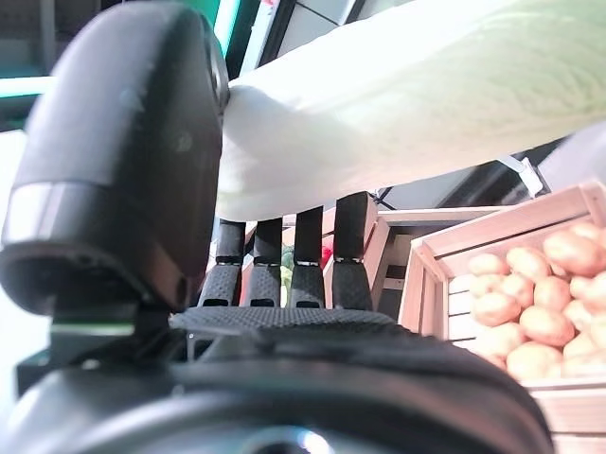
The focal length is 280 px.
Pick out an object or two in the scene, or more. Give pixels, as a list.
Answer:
- stalk (399, 114)

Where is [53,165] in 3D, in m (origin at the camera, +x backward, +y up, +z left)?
(-0.050, 0.011, 0.039)

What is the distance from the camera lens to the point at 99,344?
5.4 centimetres

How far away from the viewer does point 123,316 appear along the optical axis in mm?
55

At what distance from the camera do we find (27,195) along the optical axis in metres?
0.048

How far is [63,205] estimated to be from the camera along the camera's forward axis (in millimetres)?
47

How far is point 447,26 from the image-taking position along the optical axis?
0.095 m

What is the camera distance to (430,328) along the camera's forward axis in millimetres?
560

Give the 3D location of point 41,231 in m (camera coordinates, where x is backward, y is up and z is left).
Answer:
(-0.045, -0.001, 0.038)

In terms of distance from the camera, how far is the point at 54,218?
4.6cm

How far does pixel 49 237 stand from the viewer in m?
0.045
